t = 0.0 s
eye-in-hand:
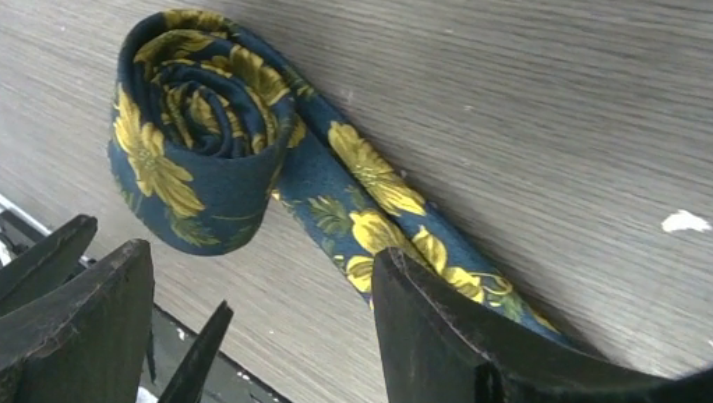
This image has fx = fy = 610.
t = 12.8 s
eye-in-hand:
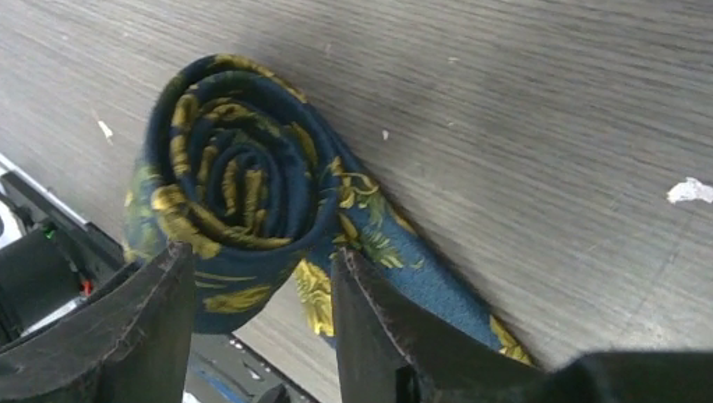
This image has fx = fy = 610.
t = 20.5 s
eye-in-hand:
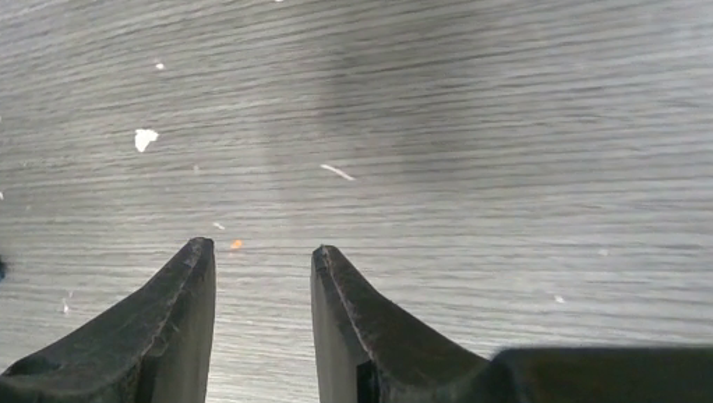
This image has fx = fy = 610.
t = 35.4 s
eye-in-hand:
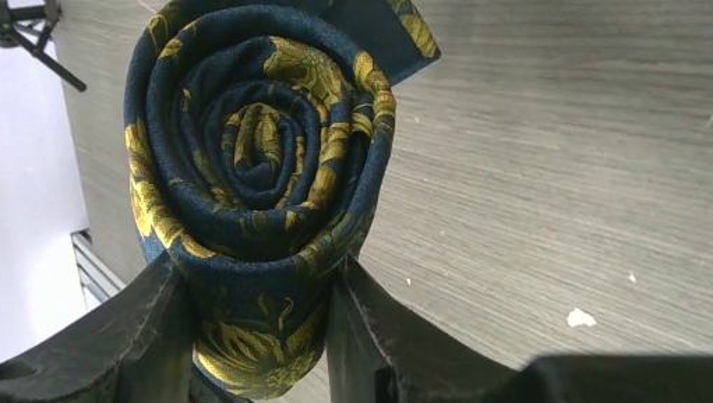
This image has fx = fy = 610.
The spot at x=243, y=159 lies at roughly 13.1 cm from the camera.
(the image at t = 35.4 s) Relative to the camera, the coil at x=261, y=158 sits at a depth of 13.3 cm.
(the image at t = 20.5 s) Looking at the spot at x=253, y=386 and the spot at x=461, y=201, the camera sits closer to the spot at x=461, y=201.
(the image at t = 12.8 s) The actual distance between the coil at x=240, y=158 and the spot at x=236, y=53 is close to 4.9 cm.
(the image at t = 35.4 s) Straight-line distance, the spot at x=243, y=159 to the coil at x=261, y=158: 0.4 cm.
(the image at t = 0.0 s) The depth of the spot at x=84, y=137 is 34.1 cm.
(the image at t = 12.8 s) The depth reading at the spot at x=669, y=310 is 16.1 cm.
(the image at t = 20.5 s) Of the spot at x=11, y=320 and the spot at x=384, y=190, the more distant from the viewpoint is the spot at x=11, y=320.
